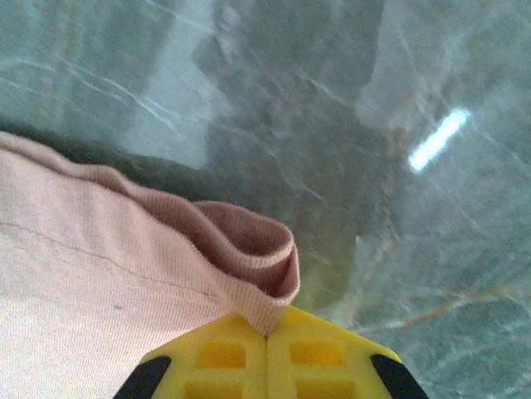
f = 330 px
Before approaching the pale printed cloth at x=114, y=265, the arm must first move 4.1 centimetres to the left and 1.8 centimetres up.
